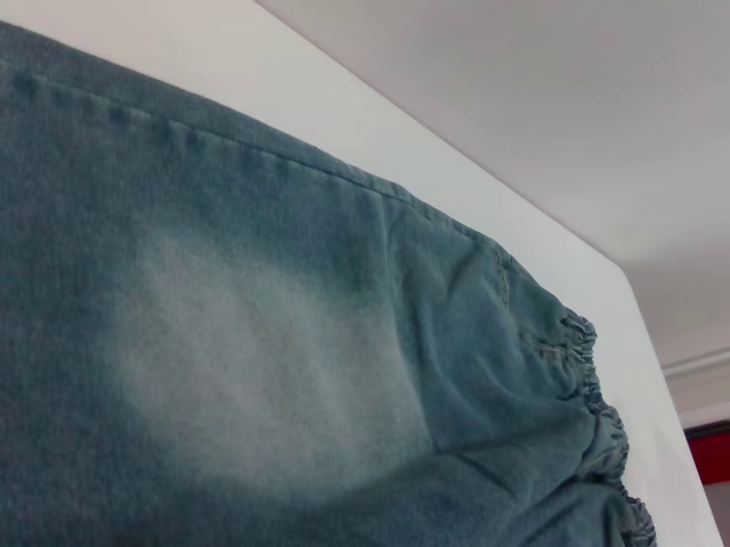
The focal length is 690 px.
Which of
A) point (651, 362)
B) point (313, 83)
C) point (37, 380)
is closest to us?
point (37, 380)

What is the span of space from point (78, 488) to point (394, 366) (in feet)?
0.57

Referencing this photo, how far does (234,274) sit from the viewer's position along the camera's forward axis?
0.890 feet

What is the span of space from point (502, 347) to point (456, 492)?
16.0cm

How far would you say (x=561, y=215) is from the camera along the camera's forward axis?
653mm

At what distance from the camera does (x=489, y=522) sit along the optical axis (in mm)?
288

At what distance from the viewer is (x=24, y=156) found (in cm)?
21.6

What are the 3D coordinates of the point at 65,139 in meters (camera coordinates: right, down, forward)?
(-0.096, -0.045, 0.231)

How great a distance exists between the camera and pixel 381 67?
1.392 feet

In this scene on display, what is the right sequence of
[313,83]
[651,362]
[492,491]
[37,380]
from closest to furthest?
[37,380]
[492,491]
[313,83]
[651,362]

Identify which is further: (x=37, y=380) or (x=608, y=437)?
(x=608, y=437)

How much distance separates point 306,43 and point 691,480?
1.877 ft

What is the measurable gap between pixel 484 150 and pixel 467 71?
100 millimetres

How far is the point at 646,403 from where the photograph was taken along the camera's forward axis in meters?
0.67

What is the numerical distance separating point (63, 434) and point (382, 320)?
0.18 metres

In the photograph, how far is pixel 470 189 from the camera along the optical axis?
1.688 feet

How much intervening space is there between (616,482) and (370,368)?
23.5 cm

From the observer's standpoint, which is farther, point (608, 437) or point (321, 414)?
point (608, 437)

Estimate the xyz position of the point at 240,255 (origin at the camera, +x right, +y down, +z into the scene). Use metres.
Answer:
(-0.047, -0.008, 0.278)

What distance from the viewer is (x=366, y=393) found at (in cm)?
31.0

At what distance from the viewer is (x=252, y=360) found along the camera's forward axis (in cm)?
26.2

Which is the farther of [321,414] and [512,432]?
[512,432]

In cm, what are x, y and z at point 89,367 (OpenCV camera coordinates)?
(-7.9, 2.7, 20.6)
